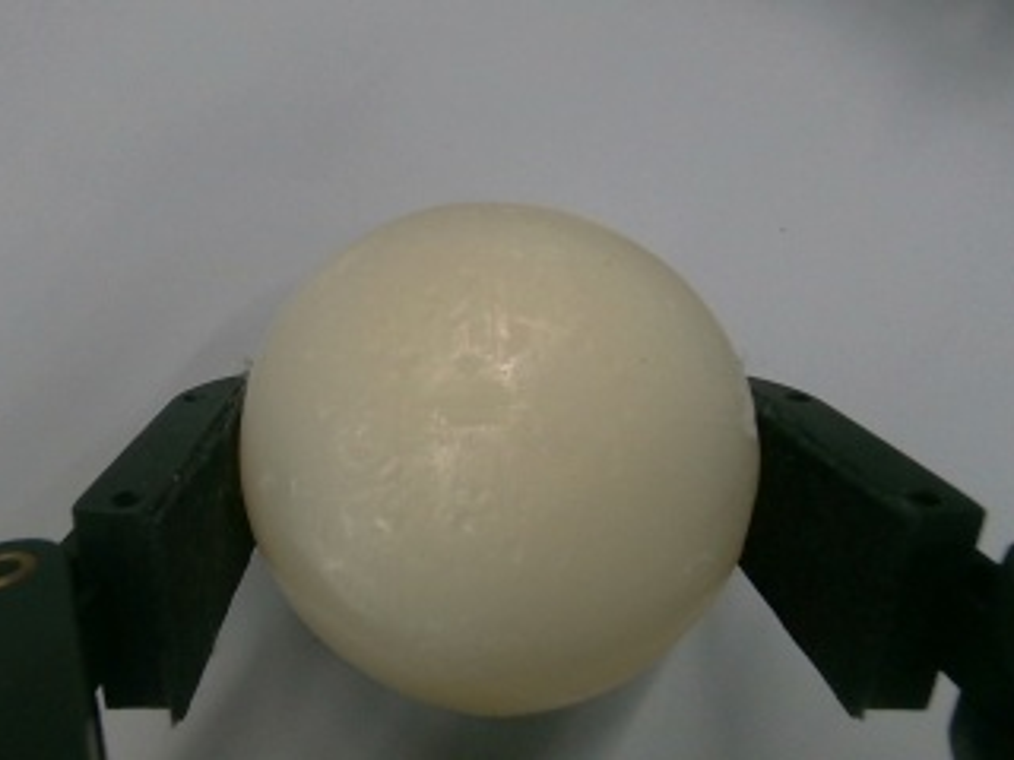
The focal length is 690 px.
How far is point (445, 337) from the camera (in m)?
0.075
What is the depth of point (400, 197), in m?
0.143
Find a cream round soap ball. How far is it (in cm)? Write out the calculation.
Position in the image: (499, 451)
Opposite edges: (316, 275), (677, 636)
Apparent span = sqrt((677 - 316)^2 + (636 - 275)^2) = 511 px
Real span: about 5.7 cm
Distance = focal length * real span / apparent span = 690 * 5.7 / 511 = 7.7 cm
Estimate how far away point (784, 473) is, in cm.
8.2
